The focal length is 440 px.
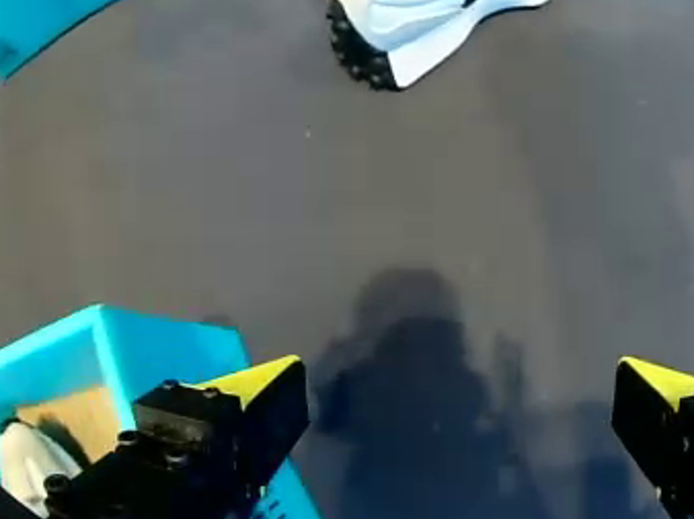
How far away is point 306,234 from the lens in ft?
0.998

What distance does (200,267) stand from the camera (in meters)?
0.314

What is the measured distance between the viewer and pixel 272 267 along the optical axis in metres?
0.304

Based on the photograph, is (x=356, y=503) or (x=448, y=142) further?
(x=448, y=142)

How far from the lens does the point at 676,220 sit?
25.7 centimetres

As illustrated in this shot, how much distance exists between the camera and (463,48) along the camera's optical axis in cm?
31.3

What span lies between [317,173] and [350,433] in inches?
7.17

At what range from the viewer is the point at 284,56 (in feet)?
1.113

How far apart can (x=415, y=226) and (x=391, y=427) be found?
0.137 metres

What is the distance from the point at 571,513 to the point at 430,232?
0.741 ft

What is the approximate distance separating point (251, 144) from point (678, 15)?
0.427 meters

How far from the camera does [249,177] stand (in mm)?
321

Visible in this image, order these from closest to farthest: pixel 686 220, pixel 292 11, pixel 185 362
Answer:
pixel 185 362, pixel 686 220, pixel 292 11

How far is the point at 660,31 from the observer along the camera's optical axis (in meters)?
0.286

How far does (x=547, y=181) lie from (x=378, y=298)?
0.145 m

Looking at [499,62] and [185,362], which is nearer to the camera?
[185,362]

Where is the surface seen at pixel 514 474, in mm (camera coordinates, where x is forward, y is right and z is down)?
(250, 100, 148)

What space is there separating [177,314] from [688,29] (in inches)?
20.76

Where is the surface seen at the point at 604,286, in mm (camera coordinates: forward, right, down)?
(261, 174, 23)

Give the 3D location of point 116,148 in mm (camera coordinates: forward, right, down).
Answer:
(353, -220, -90)

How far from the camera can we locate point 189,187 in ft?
1.080

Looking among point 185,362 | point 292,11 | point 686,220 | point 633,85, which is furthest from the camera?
point 292,11

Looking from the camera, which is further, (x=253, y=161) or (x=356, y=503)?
(x=253, y=161)
